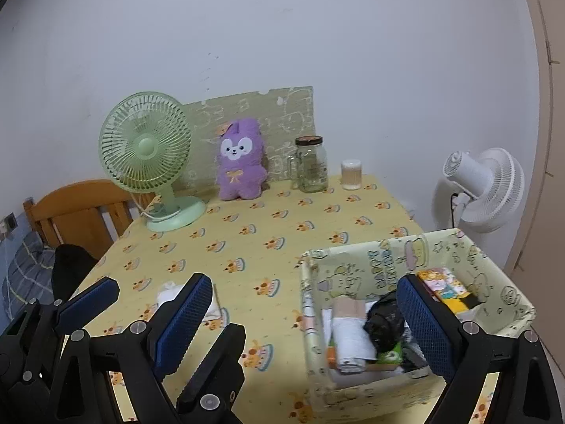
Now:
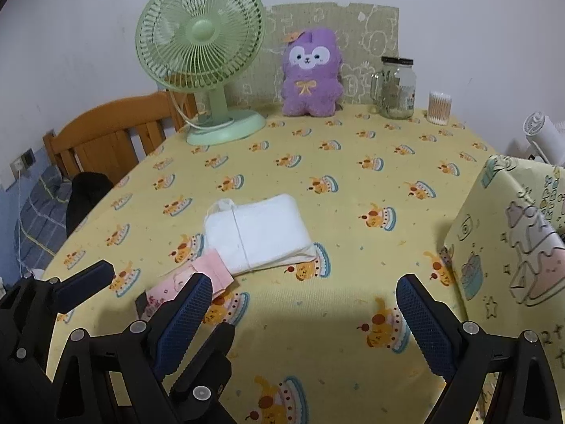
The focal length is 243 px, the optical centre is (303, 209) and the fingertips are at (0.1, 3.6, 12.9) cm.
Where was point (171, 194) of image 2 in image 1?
[137, 274]
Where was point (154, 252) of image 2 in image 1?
[129, 315]
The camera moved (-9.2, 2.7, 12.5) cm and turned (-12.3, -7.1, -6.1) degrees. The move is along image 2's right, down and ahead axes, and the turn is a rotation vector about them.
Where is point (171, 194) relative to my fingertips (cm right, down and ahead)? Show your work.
In image 1: (137, 274)
Lens distortion: too large to triangulate
Depth ≈ 29.6 cm
Right of the camera ≈ -18.1 cm
Down from the camera ≈ -2.1 cm
Offset = (right, down, depth) - fingertips = (-18.1, -2.1, 29.6) - (0.1, 3.6, 12.9) = (-18.2, -5.7, 16.7) cm
Between the fingers? no
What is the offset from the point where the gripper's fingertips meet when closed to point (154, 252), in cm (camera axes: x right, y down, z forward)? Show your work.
In image 1: (129, 315)
Lens distortion: too large to triangulate
Depth ≈ 21.0 cm
Right of the camera ≈ -15.1 cm
Down from the camera ≈ 4.3 cm
Offset = (right, down, depth) - fingertips = (-15.1, 4.3, 21.0) - (0.1, 3.6, 12.9) = (-15.2, 0.7, 8.1) cm
Between the fingers? no
